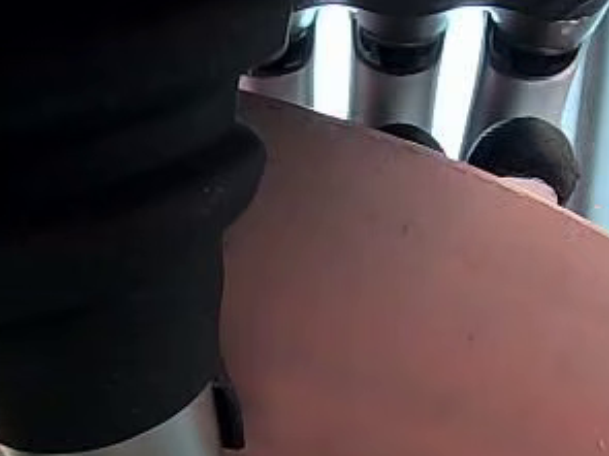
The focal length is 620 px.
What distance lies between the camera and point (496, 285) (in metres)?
0.073

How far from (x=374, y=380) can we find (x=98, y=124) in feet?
0.144

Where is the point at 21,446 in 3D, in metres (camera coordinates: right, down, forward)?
(-0.029, 0.022, 0.062)

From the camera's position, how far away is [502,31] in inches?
5.11

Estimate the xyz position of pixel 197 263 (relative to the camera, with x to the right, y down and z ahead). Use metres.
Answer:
(-0.010, 0.003, 0.056)

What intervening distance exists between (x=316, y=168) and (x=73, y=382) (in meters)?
0.034

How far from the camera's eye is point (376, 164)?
0.235ft

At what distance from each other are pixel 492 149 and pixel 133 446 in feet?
0.304

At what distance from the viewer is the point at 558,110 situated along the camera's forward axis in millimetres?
144

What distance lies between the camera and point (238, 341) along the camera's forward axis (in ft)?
0.236

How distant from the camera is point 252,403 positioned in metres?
0.074

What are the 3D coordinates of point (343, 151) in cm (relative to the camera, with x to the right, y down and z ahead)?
(0.4, -0.8, 7.2)

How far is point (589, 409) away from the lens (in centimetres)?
7.8

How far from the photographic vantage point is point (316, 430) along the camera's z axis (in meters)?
0.076

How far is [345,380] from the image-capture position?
2.90 inches

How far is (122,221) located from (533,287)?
0.048m

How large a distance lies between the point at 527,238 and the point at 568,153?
65 millimetres
